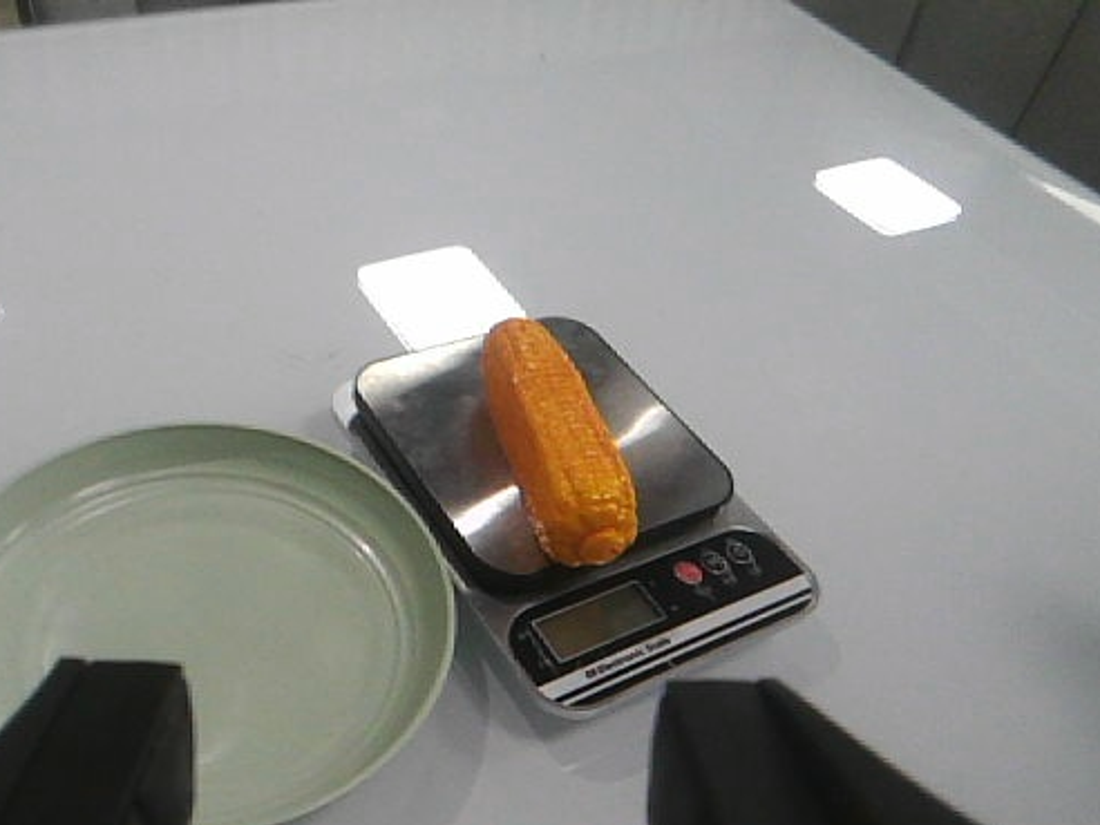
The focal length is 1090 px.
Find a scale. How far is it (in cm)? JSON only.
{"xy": [586, 636], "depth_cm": 43.7}
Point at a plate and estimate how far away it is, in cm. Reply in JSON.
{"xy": [235, 553], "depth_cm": 46.5}
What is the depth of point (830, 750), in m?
0.09
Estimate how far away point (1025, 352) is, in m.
0.66
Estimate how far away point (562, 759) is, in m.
0.42
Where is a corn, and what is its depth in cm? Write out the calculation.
Location: (573, 475)
Opposite edges: (509, 459), (605, 423)
Size in the image = sqrt((605 - 509)^2 + (459 - 423)^2) = 103 px
Real size: about 4.2 cm
Distance = focal length * real size / size in the image = 1090 * 4.2 / 103 = 44.4 cm
